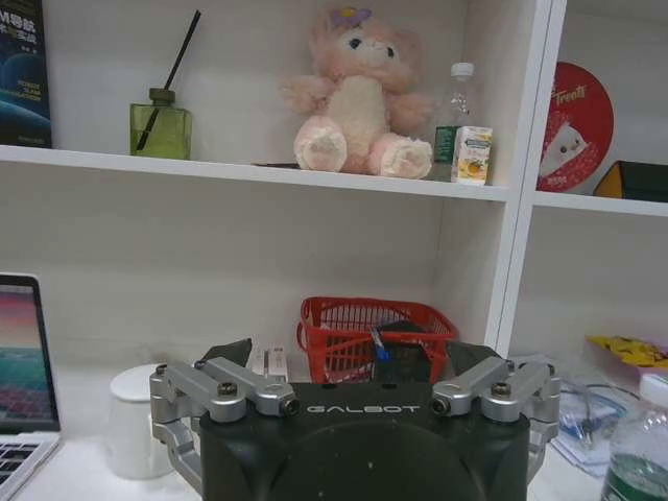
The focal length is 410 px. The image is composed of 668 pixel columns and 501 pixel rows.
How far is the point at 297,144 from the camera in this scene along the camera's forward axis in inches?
21.93

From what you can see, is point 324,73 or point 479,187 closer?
point 479,187

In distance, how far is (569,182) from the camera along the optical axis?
0.701 m

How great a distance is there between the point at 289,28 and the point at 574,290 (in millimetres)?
741

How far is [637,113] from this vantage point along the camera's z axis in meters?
0.760

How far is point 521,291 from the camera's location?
0.819 m

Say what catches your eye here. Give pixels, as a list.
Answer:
- red mesh basket (376,335)

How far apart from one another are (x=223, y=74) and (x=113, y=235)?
348mm

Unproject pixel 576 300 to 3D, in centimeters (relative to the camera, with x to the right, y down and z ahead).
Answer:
(50.5, 9.4, 82.8)

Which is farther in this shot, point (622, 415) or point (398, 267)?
point (398, 267)

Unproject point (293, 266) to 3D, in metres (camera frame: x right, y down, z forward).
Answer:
(-0.066, 0.024, 0.769)

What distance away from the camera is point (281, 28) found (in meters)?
0.692

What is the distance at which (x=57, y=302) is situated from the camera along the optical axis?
751mm

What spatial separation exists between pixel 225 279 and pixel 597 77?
777mm

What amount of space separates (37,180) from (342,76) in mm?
558

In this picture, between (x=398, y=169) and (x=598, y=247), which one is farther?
(x=598, y=247)

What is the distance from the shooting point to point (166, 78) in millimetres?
696

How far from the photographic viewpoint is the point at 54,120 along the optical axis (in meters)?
0.692
